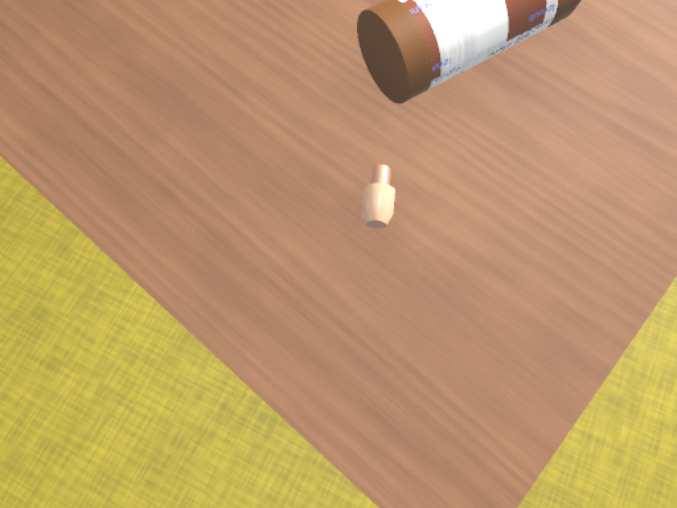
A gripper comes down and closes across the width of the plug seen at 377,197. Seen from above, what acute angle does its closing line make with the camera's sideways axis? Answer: Approx. 9°
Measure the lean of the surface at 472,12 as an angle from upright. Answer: Approx. 57°
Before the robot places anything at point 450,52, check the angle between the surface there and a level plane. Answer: Approx. 63°
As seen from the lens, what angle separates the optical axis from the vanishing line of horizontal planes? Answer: Approx. 70°
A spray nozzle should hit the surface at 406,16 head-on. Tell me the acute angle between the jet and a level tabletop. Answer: Approx. 86°
